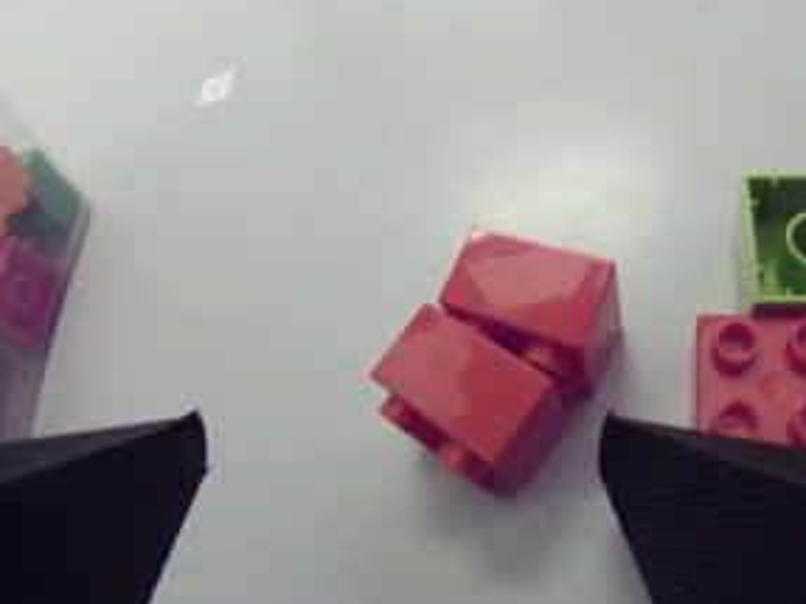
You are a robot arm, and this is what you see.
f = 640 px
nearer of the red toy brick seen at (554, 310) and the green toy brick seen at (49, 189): the red toy brick
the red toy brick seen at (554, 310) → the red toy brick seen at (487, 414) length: 24 millimeters
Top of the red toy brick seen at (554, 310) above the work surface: 30 millimeters
